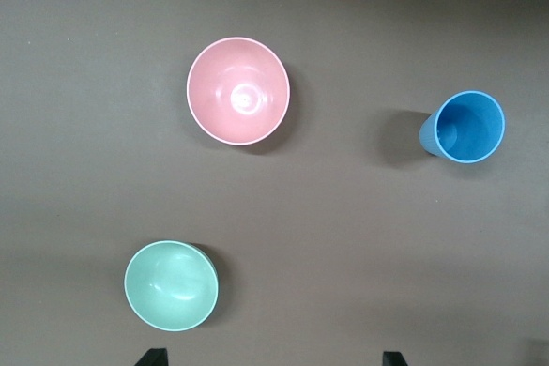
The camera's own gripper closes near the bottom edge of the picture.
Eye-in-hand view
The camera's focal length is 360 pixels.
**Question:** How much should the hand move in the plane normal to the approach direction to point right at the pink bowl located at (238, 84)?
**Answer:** 76 millimeters left / 218 millimeters up

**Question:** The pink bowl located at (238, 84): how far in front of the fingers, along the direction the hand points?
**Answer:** 374 millimeters

